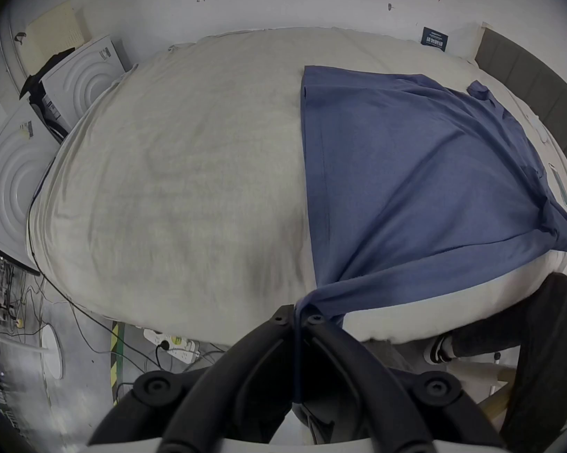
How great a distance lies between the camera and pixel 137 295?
7.25 inches

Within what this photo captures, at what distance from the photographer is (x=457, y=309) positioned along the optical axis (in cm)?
14.9

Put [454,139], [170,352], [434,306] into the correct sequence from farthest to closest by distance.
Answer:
[170,352] → [454,139] → [434,306]

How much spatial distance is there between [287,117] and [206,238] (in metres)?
0.191

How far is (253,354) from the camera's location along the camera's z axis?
0.065 m

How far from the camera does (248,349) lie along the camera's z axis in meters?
0.068

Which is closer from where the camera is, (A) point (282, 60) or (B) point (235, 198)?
(B) point (235, 198)

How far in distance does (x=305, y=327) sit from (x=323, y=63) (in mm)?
473

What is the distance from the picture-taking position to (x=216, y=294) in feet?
0.569

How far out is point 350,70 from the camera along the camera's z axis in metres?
0.280

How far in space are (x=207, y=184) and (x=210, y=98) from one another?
0.664ft

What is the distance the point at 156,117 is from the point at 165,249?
10.98 inches

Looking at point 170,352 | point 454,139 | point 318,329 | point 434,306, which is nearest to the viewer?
point 318,329

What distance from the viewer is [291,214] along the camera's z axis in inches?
7.49

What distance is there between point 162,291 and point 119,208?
5.68 inches

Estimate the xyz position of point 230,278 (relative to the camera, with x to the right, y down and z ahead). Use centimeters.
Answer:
(-4.9, 4.9, 17.5)

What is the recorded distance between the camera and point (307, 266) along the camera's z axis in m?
0.174

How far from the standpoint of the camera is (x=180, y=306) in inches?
6.95

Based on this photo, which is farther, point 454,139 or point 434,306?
point 454,139

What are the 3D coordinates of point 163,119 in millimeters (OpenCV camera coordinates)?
(-222, -192, 284)

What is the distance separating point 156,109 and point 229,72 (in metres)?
0.177

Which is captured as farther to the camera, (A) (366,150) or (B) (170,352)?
(B) (170,352)

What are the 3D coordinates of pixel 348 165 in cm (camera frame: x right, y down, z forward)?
(6.8, -6.3, 19.2)
